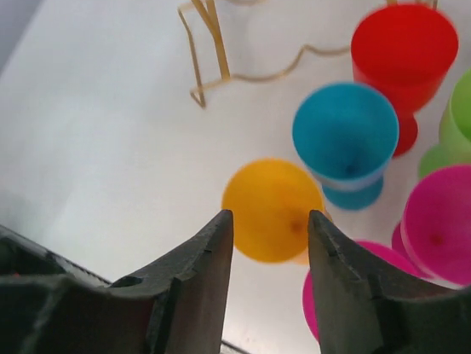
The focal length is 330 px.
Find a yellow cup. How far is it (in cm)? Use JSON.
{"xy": [272, 195], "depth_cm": 31.5}
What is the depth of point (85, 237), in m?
0.487
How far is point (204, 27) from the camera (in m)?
0.541
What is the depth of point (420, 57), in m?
0.291
